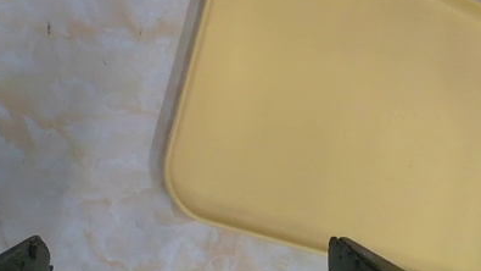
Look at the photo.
[request] Going 14 inches along the direction the fingers point: short of the yellow tray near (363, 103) still?
[reply] No.
